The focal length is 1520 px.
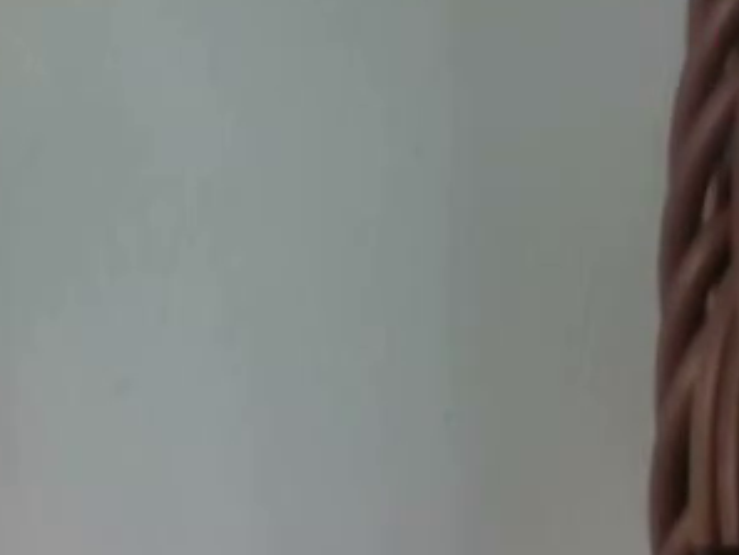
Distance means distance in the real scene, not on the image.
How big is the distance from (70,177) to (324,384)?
0.056 m

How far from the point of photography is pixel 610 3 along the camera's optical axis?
26.4 cm

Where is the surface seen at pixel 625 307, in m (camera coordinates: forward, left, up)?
(0.278, -0.046, -0.005)

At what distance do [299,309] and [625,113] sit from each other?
6.9 centimetres

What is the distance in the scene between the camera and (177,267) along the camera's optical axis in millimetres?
236

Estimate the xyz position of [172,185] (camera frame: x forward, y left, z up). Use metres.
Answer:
(0.233, 0.030, 0.014)

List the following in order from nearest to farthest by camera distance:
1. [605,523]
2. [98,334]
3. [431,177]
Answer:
[98,334] → [431,177] → [605,523]

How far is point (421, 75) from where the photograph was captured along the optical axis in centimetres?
24.9

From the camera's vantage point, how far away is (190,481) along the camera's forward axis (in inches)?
9.59

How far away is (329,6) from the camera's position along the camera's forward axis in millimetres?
239

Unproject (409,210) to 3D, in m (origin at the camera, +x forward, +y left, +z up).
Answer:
(0.253, -0.007, 0.011)

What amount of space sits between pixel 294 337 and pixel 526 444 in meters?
0.051

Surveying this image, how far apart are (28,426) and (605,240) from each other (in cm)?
10.7

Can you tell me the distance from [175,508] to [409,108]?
0.246ft

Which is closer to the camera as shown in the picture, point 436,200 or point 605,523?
point 436,200

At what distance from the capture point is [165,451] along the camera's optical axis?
0.789ft

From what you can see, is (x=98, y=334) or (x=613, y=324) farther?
(x=613, y=324)

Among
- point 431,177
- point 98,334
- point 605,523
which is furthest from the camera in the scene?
point 605,523

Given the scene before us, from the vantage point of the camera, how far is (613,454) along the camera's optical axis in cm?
28.3

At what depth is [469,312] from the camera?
0.263 m

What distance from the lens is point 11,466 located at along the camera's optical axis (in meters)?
0.228

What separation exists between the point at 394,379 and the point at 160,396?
4.2 cm
